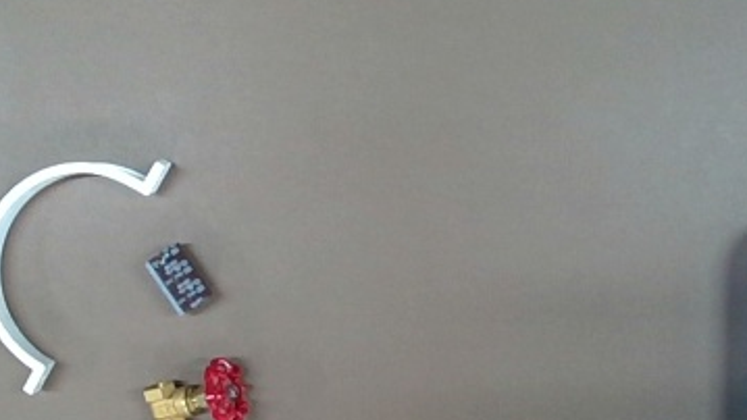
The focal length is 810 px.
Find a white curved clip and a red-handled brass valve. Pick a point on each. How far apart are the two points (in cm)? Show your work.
White curved clip: at (140, 181), depth ≈ 57.3 cm
Red-handled brass valve: at (223, 394), depth ≈ 56.7 cm
Gap in the image plane ≈ 16.1 cm
Depth gap = 57.3 - 56.7 = 0.6 cm
Distance = √(gap in the image plane² + depth gap²) = √(16.1² + 0.6²) = 16.1 cm
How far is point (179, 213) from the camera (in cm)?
59.9
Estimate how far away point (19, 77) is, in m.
0.593
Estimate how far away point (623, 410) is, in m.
0.598
